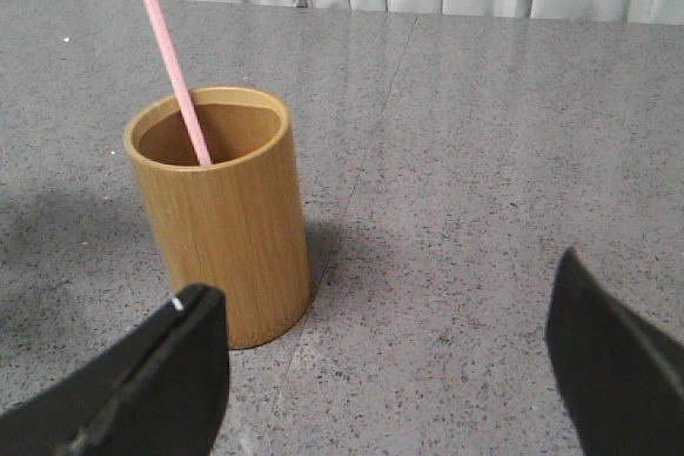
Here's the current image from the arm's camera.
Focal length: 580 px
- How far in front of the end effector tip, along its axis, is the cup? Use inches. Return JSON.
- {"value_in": 6.2}
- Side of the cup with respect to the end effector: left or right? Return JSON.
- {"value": "left"}
